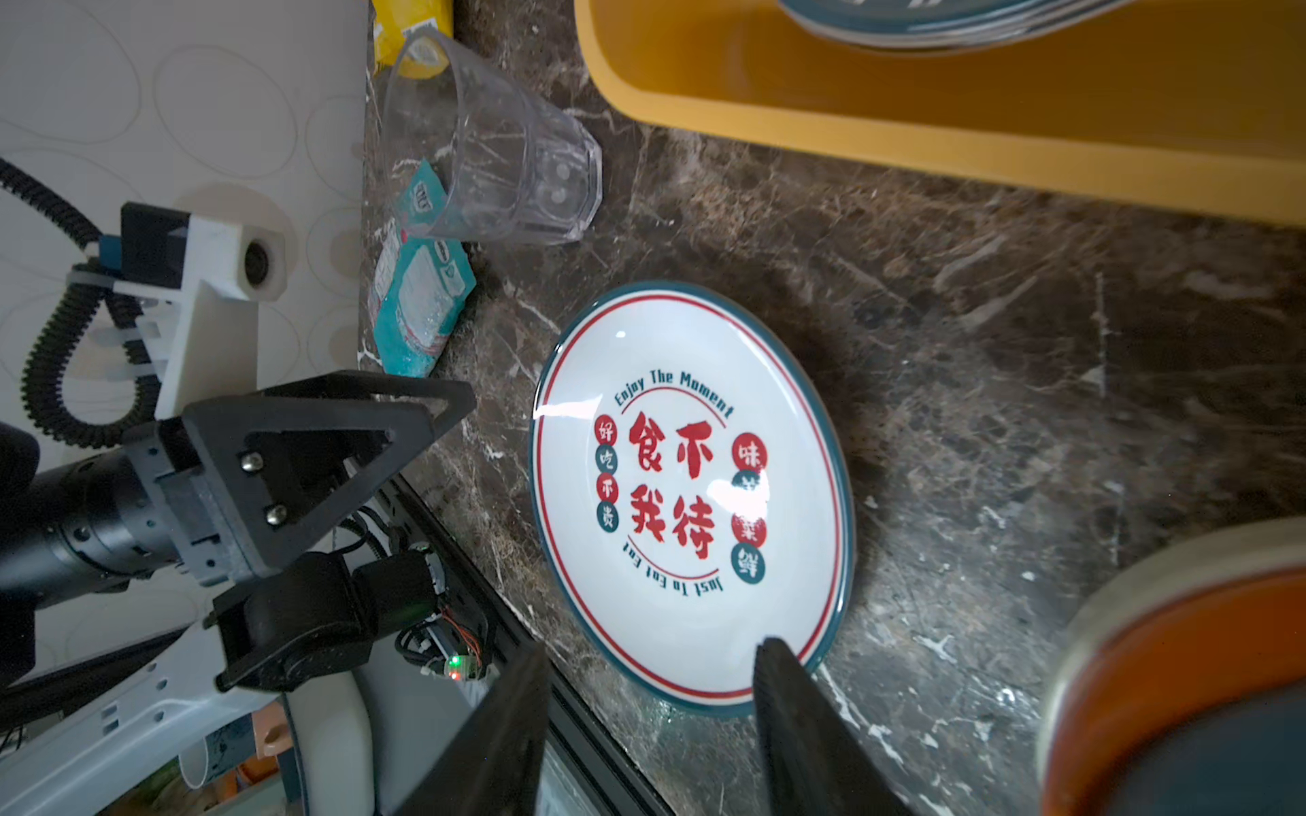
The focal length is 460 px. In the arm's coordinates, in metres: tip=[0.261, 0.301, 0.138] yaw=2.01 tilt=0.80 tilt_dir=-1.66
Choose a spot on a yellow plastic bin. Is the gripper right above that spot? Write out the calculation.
Yellow plastic bin: pixel (1149, 106)
Spot straight below the gripper: (830, 526)
Error right in the image ≈ 0.075 m
Error up in the image ≈ 0.123 m
Image right, in the arm's axes = (cos(yaw), sin(yaw)) = (cos(2.01), sin(2.01)) = (-0.425, 0.905)
Image up, in the arm's axes = (-sin(yaw), cos(yaw)) = (-0.905, -0.425)
Move = error right × image right + error up × image up = 0.075 × (-0.425, 0.905) + 0.123 × (-0.905, -0.425) = (-0.143, 0.016) m
New position = tip + move = (0.261, 0.301) + (-0.143, 0.016) = (0.118, 0.317) m
Length of the move = √((-0.143)² + 0.016²) = 0.144 m
Lined up (within 0.02 m)? 0.144 ≥ 0.02, so no
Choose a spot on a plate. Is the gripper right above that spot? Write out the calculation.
Plate: pixel (691, 494)
Spot straight below the gripper: (830, 526)
Error right in the image ≈ -0.077 m
Error up in the image ≈ -0.006 m, after correcting for the viewing angle (in raw pixels, the point is above the landing spot)
Image right, in the arm's axes = (cos(yaw), sin(yaw)) = (cos(2.01), sin(2.01)) = (-0.425, 0.905)
Image up, in the arm's axes = (-sin(yaw), cos(yaw)) = (-0.905, -0.425)
Move = error right × image right + error up × image up = -0.077 × (-0.425, 0.905) + (-0.006) × (-0.905, -0.425) = (0.038, -0.067) m
New position = tip + move = (0.261, 0.301) + (0.038, -0.067) = (0.299, 0.234) m
Length of the move = √(0.038² + (-0.067)²) = 0.077 m
Lined up (within 0.02 m)? 0.077 ≥ 0.02, so no
